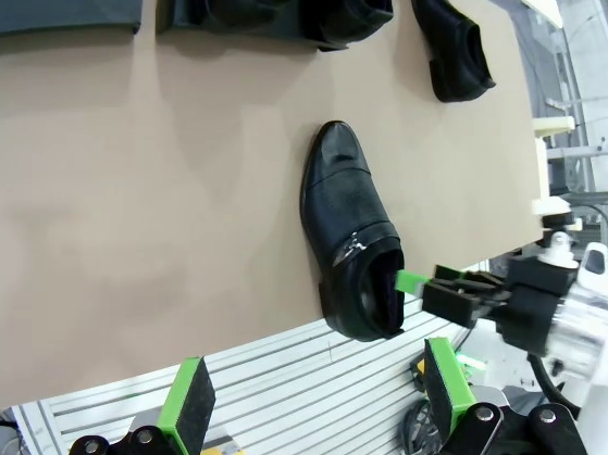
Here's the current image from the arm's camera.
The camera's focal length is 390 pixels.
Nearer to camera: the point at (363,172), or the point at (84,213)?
point at (84,213)

